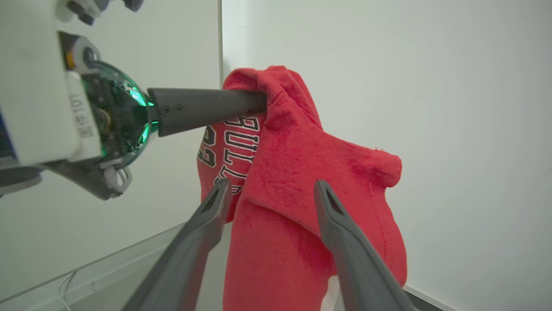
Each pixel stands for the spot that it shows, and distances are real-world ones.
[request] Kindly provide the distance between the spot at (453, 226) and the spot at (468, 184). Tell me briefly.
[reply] I'd say 0.120 m.
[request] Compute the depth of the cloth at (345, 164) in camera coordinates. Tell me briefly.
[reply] Roughly 0.136 m.
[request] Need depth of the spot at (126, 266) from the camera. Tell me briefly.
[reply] I'd estimate 0.624 m.
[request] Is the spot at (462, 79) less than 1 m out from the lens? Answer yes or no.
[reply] yes
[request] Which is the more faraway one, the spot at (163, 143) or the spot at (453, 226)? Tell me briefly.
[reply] Farther: the spot at (163, 143)
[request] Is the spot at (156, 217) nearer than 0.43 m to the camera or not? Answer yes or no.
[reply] no
